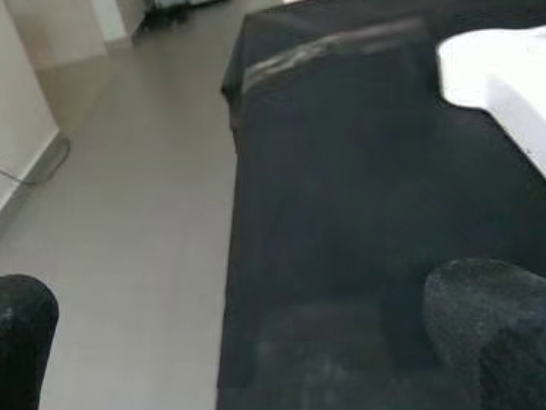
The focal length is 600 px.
Okay, the black mat near (359, 210) versus the point at (9, 295): which one's closer to the camera?
[A] the point at (9, 295) [B] the black mat near (359, 210)
Answer:
[A]
Which sits in front relative to the camera, the point at (5, 303) or the point at (261, 16)?
[A] the point at (261, 16) [B] the point at (5, 303)
Answer:
[B]
Is the point at (249, 311) more in the foreground than the point at (479, 349)?
[A] No [B] Yes
Answer:
[A]
The point at (388, 87) and the point at (521, 377): which of them is farther from the lens?
[A] the point at (521, 377) [B] the point at (388, 87)
Answer:
[B]
